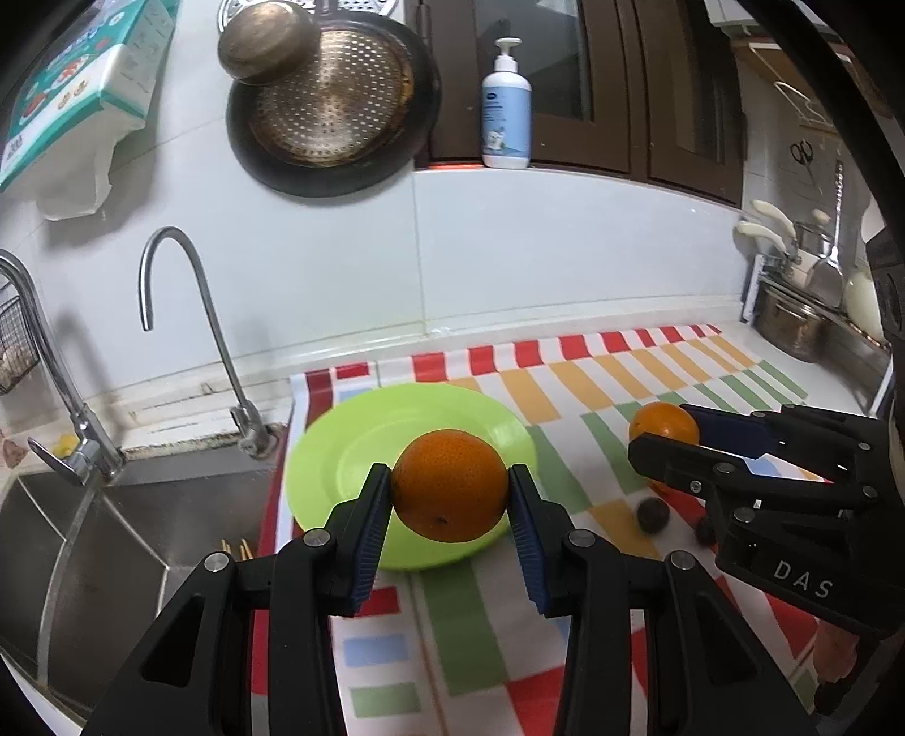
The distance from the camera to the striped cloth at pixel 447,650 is 17.2 cm.
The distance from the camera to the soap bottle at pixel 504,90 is 30.0 cm.
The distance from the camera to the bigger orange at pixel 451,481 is 10.6 cm.
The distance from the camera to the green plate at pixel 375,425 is 35.1 cm.
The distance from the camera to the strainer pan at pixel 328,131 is 25.4 cm.
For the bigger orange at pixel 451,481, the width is 3.9 cm.
